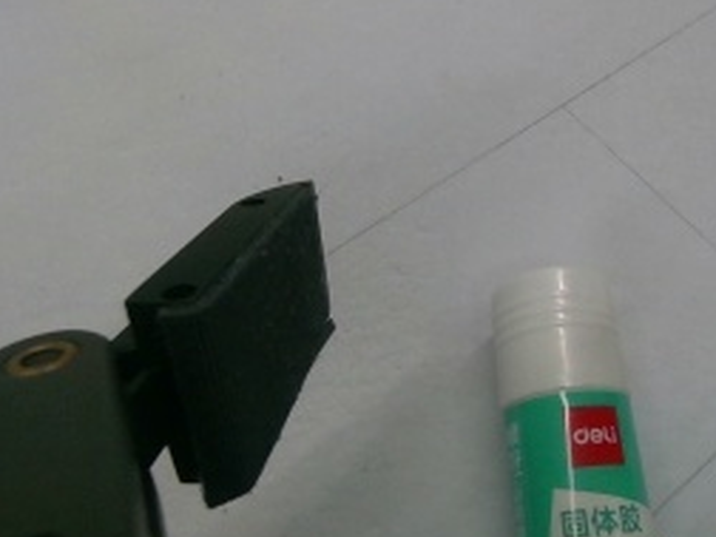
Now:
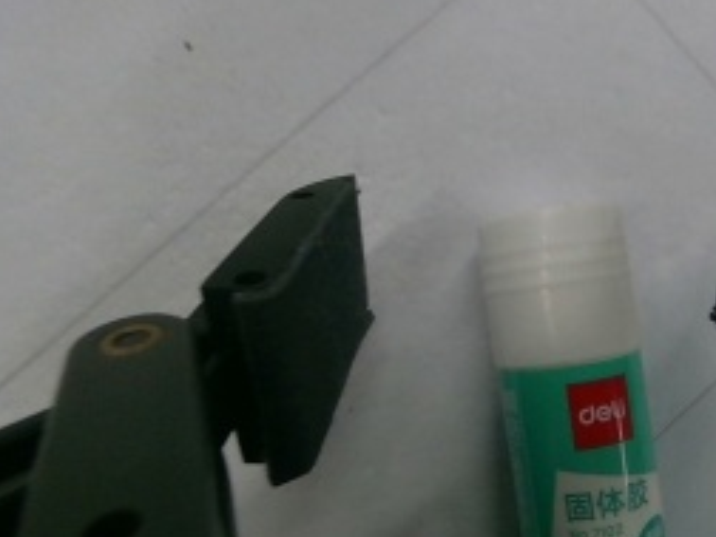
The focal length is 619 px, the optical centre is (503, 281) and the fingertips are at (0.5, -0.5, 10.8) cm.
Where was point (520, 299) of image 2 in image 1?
[520, 341]
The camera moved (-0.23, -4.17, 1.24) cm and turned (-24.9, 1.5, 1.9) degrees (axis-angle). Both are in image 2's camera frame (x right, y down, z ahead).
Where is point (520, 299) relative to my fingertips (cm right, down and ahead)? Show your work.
Match in image 1: (520, 341)
Lens distortion: small
Corrected for the turn = (520, 341) rotated by (24.9, -1.5, -1.9) degrees = (501, 63)
Parallax in y = 63 - 299 = -236 px
Pixels from centre = 63 - 281 = -218 px
Depth = (focal length × move down - pixels from centre × move ahead) / parallax = (619 × (-4.17) - (-218) × 1.24) / (-236) = (-2581.23 - (-270.32)) / (-236) = -2310.91 / (-236) = 9.8 cm
Right of the camera = (x - centre x) × depth / focal length = (520 - 503) × 9.8 / 619 = 0.3 cm
Down from the camera = (y - centre y) × depth / focal length = (299 - 281) × 9.8 / 619 = 0.3 cm
Offset = (right, down, depth) - fingertips = (0.3, 0.3, 9.8) - (0.5, -0.5, 10.8) = (-0.2, 0.8, -1.0) cm
If I closed now, would that point be between the fingertips? yes
